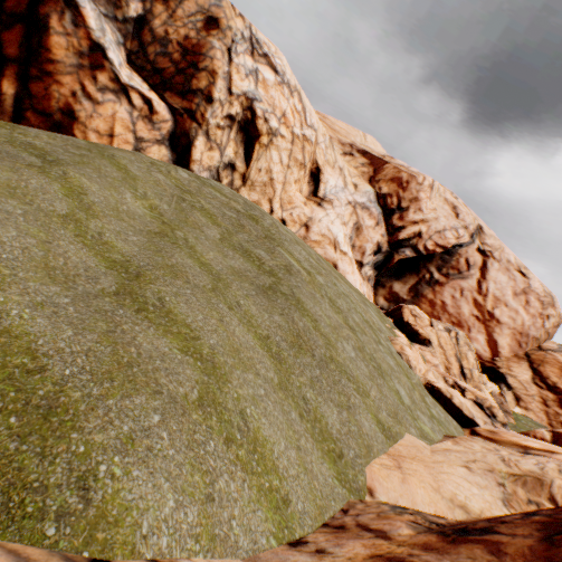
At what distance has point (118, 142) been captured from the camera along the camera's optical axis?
18491mm

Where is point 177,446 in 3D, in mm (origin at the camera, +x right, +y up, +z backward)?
(-1416, -2231, -4776)

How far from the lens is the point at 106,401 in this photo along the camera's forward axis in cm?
471

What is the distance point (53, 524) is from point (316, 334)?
9.25 meters

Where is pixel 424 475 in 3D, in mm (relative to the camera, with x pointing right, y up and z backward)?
(3588, -4911, -9387)

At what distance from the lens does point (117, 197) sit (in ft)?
38.2

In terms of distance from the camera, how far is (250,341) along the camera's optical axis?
9.14 m

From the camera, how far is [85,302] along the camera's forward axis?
654 cm

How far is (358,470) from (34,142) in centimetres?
1482

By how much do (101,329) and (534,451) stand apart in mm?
17353

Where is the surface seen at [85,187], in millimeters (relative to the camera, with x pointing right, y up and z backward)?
(-6084, 2924, -10669)

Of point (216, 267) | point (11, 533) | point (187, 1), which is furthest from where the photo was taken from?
point (187, 1)

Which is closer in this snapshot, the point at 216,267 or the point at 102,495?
the point at 102,495

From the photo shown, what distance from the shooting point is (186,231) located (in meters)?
12.6

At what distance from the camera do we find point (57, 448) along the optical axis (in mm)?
3892

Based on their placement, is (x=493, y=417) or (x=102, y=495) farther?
(x=493, y=417)

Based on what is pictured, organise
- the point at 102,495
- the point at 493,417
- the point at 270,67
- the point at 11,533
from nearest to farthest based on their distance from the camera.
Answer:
the point at 11,533 < the point at 102,495 < the point at 493,417 < the point at 270,67

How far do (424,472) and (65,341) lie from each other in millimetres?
9102

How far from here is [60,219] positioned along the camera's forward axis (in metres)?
8.54

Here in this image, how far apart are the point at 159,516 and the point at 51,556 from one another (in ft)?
3.80

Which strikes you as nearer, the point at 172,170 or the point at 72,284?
the point at 72,284

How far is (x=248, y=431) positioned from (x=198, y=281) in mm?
4939

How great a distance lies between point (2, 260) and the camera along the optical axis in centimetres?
618
